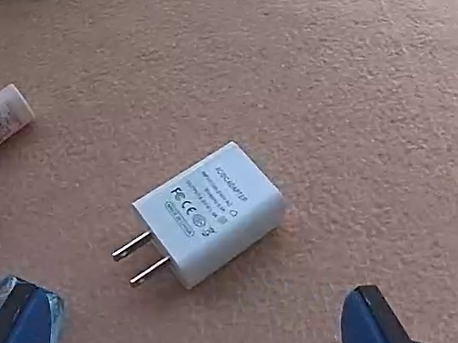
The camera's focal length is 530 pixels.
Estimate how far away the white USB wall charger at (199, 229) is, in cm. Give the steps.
Physical size: about 3.8 cm
Endpoints: (165, 182), (225, 265)
Size in the image = sqrt((225 - 165)^2 + (265 - 182)^2) = 102 px
Depth = focal length * physical size / size in the image = 530 * 3.8 / 102 = 19.7 cm
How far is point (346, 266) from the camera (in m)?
0.19
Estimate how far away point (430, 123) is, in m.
0.23
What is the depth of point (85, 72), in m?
0.26
